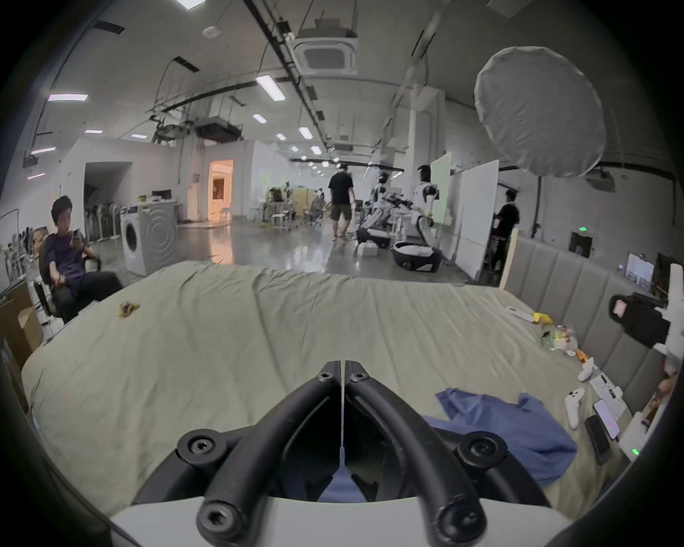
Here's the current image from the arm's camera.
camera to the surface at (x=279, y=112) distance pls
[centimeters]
536.7
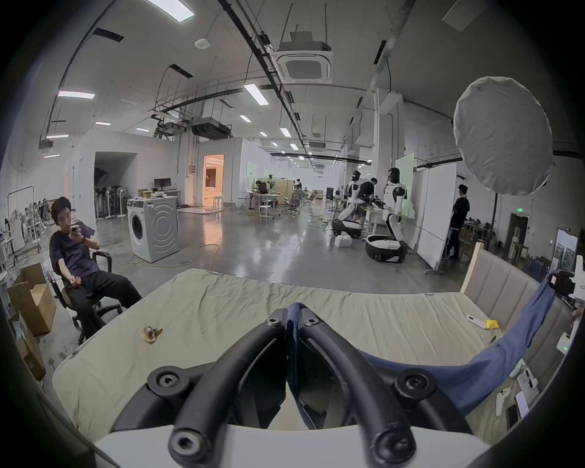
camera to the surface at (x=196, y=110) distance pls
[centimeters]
517.0
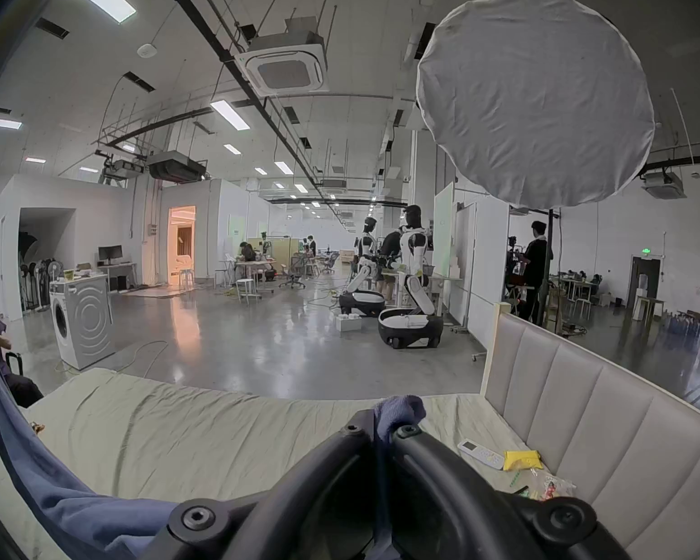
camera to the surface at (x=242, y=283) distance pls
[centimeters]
599.3
